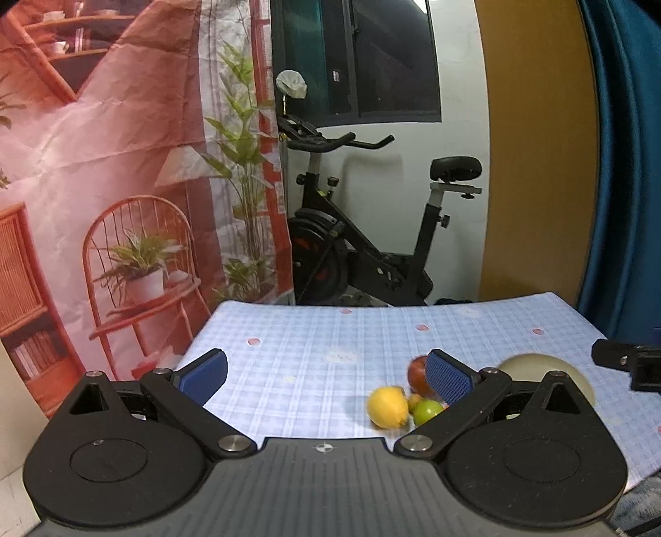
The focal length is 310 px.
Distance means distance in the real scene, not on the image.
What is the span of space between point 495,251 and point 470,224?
62.4 centimetres

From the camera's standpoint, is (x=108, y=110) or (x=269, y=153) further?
(x=269, y=153)

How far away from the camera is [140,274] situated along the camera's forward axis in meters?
0.838

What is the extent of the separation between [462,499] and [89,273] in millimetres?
956

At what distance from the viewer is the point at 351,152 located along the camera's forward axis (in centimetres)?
148.4

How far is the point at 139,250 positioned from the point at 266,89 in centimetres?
82.4

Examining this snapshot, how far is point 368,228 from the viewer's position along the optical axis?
1592 mm

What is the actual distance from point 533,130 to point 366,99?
110.2cm

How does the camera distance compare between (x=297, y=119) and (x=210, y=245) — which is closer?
(x=210, y=245)

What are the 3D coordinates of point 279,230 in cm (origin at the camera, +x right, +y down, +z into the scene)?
(-20.7, -21.5, 134.6)

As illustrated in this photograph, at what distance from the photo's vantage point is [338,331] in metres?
0.626

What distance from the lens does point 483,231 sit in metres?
1.289

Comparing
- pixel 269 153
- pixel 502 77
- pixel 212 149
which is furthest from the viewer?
pixel 269 153

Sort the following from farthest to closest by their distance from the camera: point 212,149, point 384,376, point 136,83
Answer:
1. point 212,149
2. point 136,83
3. point 384,376

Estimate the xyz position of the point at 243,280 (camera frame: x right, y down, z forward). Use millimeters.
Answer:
(-338, 5, 1222)

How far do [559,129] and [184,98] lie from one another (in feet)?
3.611

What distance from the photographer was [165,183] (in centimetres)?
85.0

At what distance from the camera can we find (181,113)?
82.6 cm

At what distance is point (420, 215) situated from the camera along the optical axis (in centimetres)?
142.0

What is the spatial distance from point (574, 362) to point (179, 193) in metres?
1.149

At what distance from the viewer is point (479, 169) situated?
922 millimetres

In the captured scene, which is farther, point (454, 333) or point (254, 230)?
point (254, 230)

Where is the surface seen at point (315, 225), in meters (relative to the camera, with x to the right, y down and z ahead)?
(-0.050, -0.247, 1.399)
